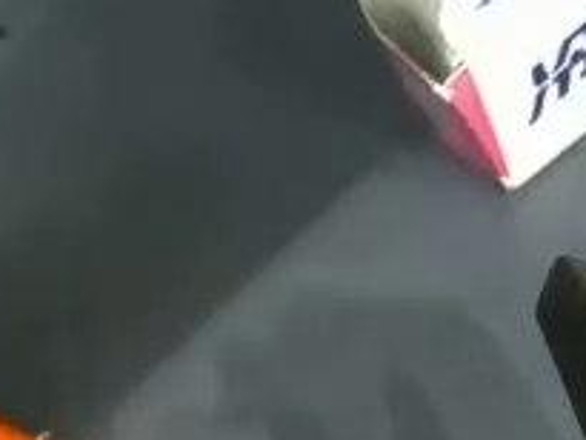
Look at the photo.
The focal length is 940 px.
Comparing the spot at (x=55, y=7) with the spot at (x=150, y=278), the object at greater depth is the spot at (x=55, y=7).
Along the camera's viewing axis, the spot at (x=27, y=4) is 0.332 m out.
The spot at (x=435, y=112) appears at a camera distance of 0.250 m.
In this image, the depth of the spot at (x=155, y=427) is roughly 0.266 m.
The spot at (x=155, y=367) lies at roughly 0.275 m from the camera.
